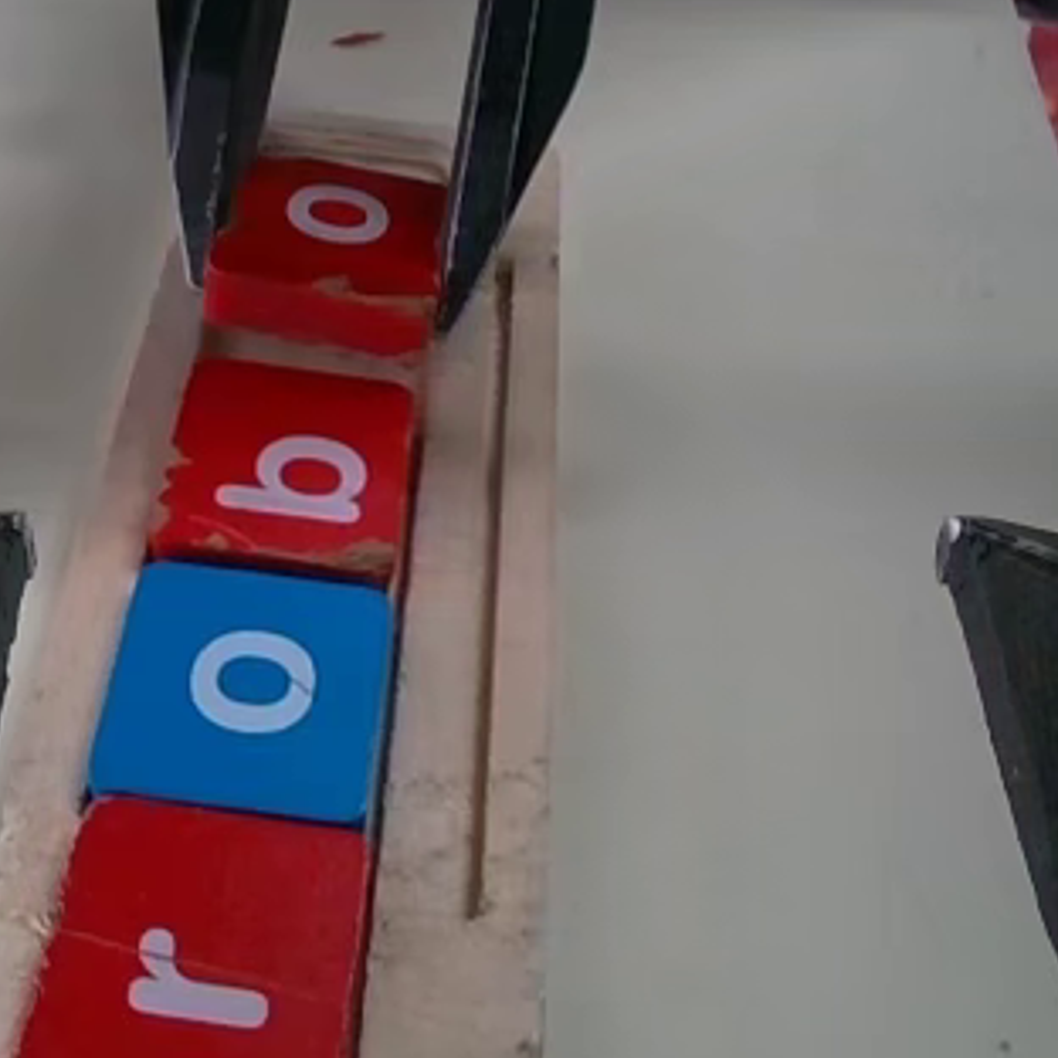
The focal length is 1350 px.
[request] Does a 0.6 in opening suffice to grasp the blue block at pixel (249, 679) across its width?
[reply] No.
